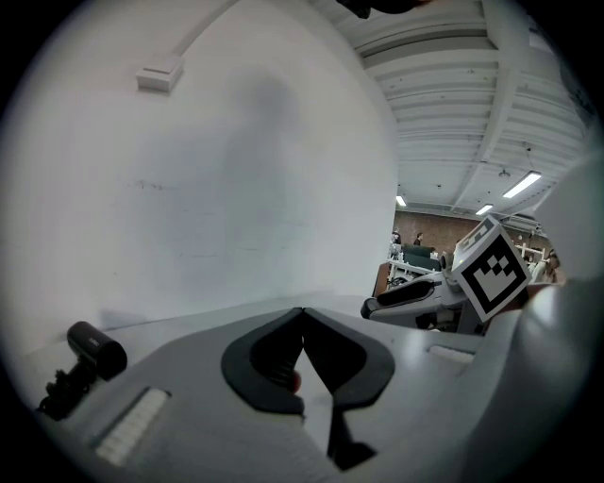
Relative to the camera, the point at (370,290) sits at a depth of 1261mm.
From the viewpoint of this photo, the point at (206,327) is 267mm away.
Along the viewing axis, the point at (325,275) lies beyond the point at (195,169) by 409mm.
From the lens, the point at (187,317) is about 277mm away.
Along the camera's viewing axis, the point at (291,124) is 390mm out.
